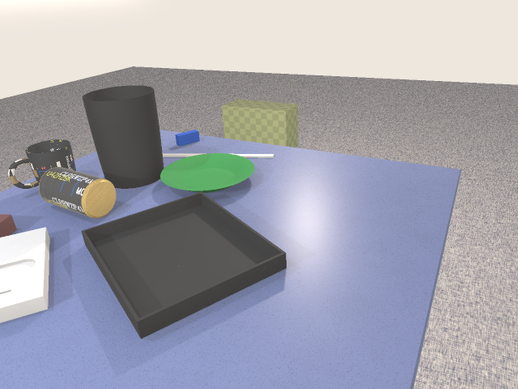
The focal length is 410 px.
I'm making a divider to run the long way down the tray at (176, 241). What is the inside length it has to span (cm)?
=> 22.2cm
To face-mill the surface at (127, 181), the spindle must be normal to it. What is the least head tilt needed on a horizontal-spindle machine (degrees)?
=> 4 deg
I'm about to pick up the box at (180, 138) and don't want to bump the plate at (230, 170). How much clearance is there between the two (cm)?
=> 13.2cm
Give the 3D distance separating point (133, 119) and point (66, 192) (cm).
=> 16.7cm
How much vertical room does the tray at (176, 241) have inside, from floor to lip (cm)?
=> 2.0cm
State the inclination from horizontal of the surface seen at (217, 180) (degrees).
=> 0 deg
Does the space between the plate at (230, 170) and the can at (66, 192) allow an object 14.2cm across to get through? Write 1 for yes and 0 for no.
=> 0
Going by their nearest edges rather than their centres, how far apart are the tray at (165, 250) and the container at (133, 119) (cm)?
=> 13.8cm
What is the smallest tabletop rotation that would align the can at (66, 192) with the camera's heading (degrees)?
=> 57 deg
